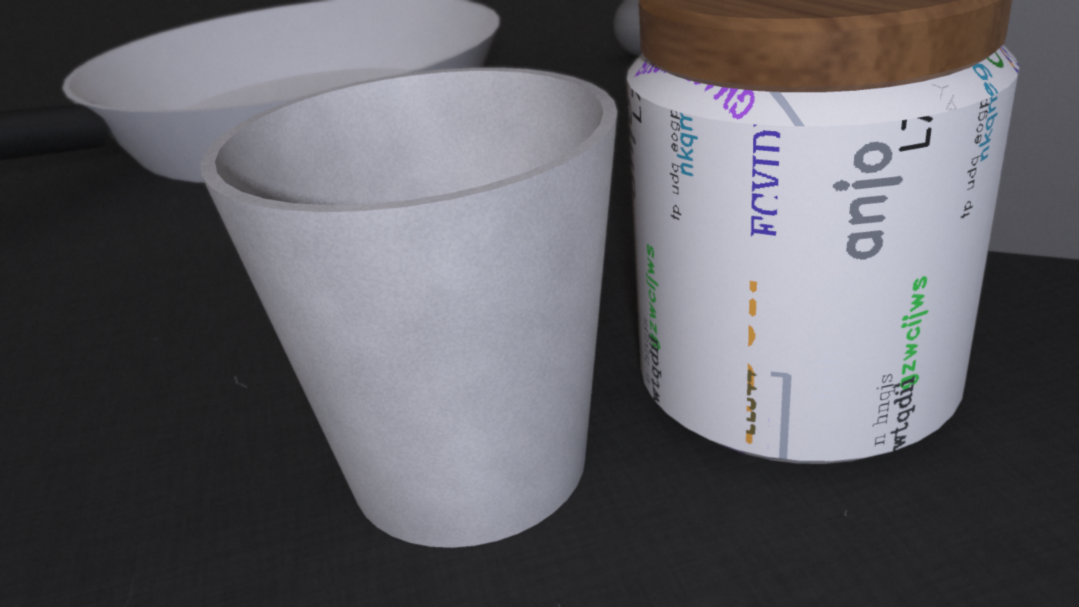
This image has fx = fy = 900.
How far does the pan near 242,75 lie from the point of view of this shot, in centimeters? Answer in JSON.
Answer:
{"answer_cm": 59.5}
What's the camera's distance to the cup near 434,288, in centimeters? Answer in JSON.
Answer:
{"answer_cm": 16.9}
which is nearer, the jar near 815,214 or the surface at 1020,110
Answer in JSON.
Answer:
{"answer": "jar near 815,214"}
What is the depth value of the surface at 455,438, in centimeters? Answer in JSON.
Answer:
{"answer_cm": 19.3}
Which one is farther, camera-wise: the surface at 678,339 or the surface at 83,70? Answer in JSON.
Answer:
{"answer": "surface at 83,70"}
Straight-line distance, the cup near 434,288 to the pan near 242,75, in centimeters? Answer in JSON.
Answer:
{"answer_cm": 48.5}
